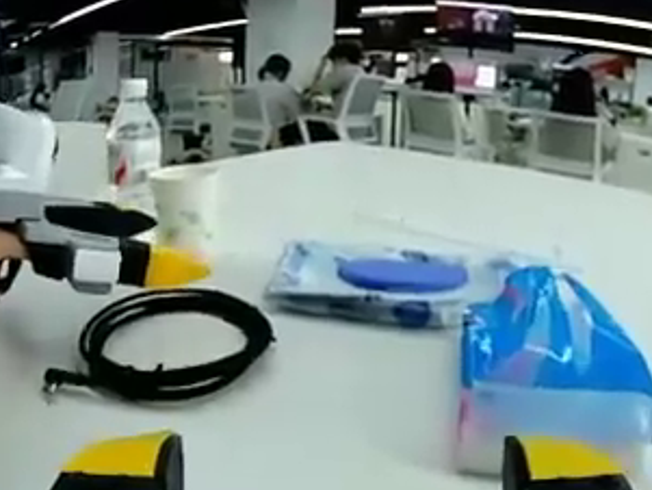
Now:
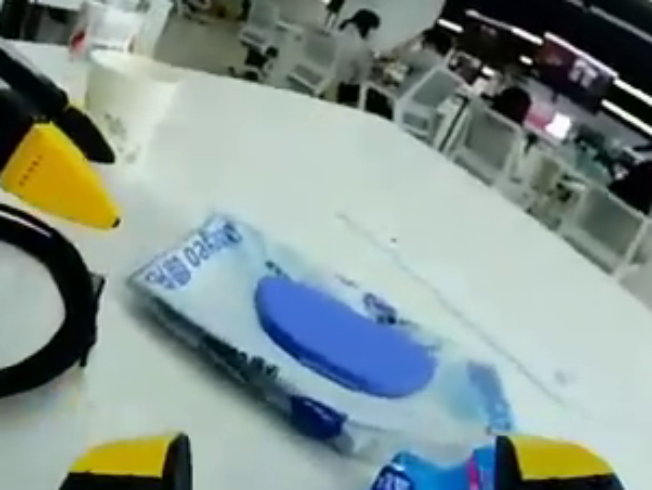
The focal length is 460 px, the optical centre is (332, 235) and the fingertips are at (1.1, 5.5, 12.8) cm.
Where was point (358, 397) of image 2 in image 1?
[431, 293]
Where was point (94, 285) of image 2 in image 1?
[251, 305]
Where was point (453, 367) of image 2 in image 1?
[477, 267]
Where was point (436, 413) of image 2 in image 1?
[480, 286]
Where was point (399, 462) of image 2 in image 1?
[470, 307]
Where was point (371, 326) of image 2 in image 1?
[415, 264]
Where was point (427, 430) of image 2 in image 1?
[479, 293]
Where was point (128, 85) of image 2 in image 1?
[188, 186]
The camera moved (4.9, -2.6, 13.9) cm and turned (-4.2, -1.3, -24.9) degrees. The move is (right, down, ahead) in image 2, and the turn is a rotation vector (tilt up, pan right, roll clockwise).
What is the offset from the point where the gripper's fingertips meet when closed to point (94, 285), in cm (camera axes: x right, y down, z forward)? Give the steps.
Match in image 1: (251, 305)
Lens distortion: too large to triangulate
Depth ≈ 20.3 cm
Right of the camera ≈ -11.7 cm
Down from the camera ≈ 2.4 cm
From the fingertips = (right, down, depth) − fingertips = (-11.7, 2.4, 20.3) − (1.1, 5.5, 12.8) = (-12.8, -3.1, 7.5) cm
Would closing now pinch that exact spot? no
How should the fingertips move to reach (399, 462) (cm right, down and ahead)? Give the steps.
Match in image 1: (470, 307)
Lens distortion: too large to triangulate
Depth ≈ 16.2 cm
Right of the camera ≈ 2.6 cm
Down from the camera ≈ 8.8 cm
From the fingertips = (right, down, depth) − fingertips = (2.6, 8.8, 16.2) − (1.1, 5.5, 12.8) = (1.5, 3.3, 3.4) cm
Would closing now pinch that exact spot? no
